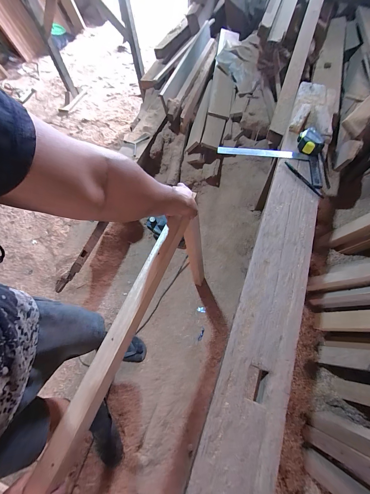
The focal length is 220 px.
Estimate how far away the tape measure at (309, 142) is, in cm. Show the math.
Edge pixels: (310, 127), (310, 156)
Physical size ≈ 8.4 cm
Size in the image = 156 − 127 = 29 px
Depth = focal length × physical size ÷ size in the image = 220 × 8.4 ÷ 29 = 63.7 cm
